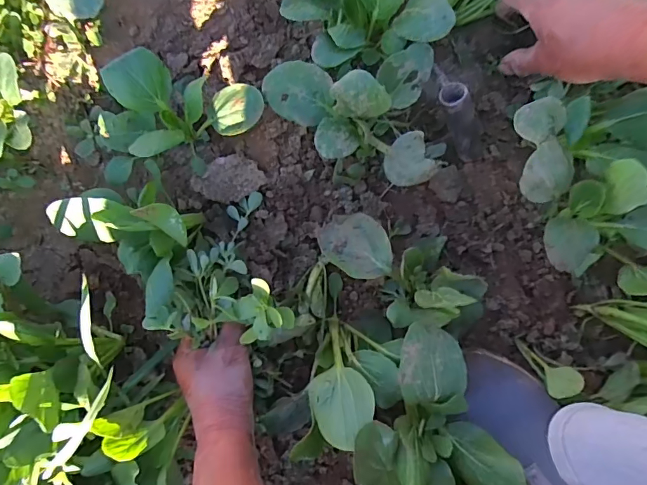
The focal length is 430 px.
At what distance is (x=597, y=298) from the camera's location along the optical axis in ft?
1.489

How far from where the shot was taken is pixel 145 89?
1.238 feet

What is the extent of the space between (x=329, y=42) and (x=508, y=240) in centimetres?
26.6

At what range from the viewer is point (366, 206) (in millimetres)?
444

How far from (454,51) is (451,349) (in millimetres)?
300

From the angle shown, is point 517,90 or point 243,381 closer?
point 243,381

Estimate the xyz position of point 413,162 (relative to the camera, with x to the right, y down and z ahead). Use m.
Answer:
(0.079, -0.071, 0.386)

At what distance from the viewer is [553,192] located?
389 mm

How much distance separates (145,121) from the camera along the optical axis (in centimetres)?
39.3

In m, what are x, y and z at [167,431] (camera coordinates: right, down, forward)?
(-0.150, 0.181, 0.407)

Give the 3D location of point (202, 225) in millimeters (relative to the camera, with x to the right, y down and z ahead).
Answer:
(-125, -17, 439)

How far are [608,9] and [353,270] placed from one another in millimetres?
276

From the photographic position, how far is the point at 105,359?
0.399 m

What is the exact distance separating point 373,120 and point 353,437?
0.291 metres

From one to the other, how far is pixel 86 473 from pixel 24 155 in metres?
0.314

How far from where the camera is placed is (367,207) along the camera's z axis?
44.4cm

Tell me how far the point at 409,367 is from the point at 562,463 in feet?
0.400

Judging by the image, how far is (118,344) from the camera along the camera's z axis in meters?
0.419

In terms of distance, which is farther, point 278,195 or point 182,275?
point 278,195

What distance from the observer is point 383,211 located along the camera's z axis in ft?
1.462
